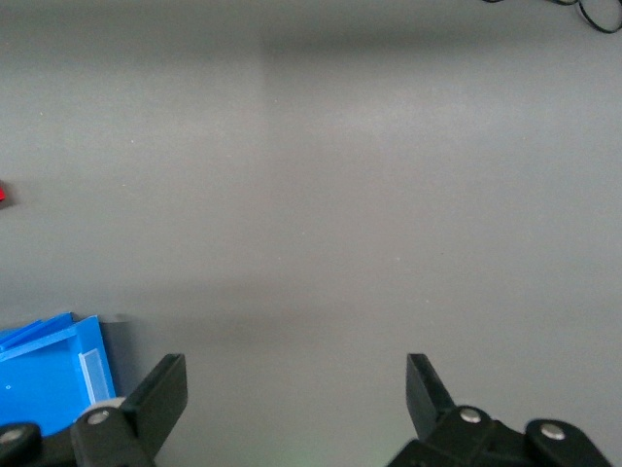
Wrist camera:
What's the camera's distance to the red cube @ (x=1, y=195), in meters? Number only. 0.598
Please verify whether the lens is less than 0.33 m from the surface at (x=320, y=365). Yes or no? No.
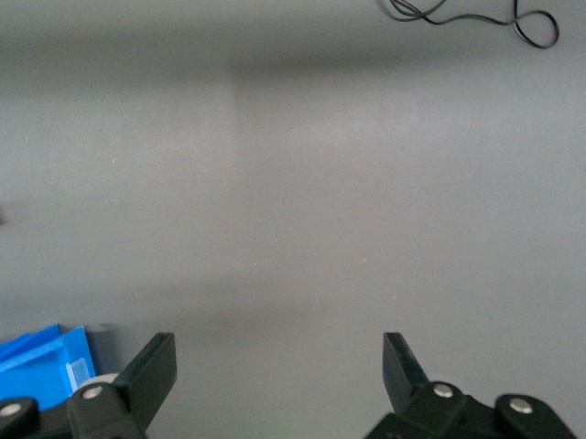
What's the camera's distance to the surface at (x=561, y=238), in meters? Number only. 0.597
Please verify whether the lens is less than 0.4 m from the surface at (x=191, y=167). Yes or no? No.
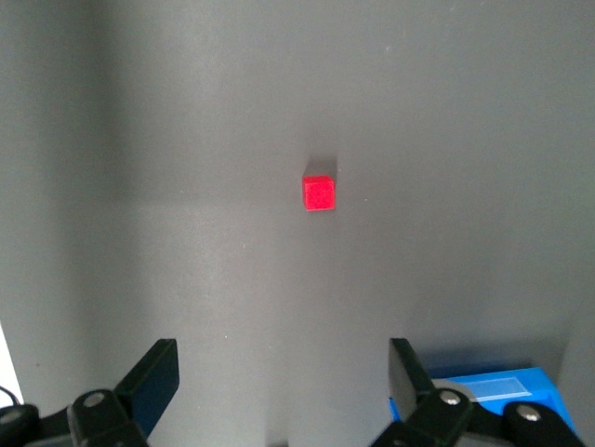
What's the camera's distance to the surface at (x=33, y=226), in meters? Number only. 0.447
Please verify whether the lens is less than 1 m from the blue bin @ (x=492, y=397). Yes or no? Yes.
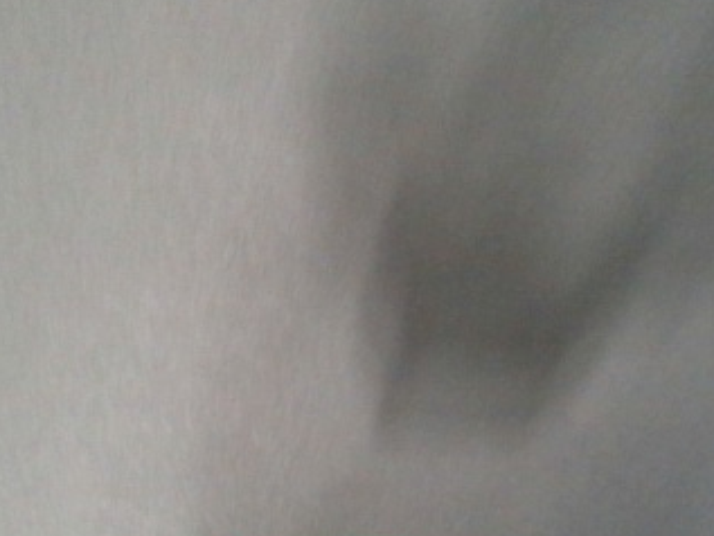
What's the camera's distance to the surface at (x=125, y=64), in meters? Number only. 0.181
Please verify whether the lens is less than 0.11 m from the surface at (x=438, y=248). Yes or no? No.
